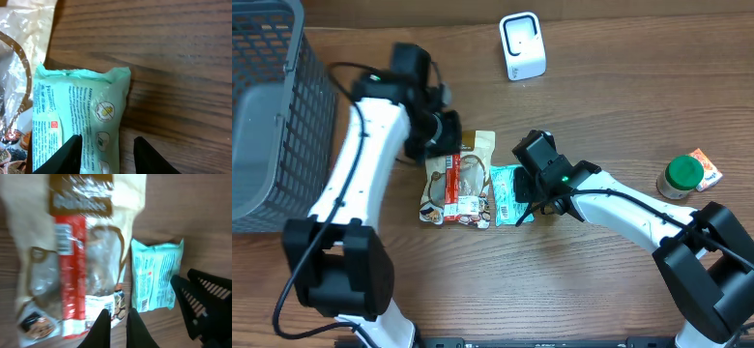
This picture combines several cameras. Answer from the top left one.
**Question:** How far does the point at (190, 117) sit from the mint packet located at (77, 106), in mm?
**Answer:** approximately 80 mm

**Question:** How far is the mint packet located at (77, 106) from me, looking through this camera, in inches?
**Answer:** approximately 4.2 in

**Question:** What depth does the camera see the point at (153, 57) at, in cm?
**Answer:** approximately 11.9 cm

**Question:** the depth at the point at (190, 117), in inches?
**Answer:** approximately 4.5 in

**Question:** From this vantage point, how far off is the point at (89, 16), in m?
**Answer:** approximately 0.131 m

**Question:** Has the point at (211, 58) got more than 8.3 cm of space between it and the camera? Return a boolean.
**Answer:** true

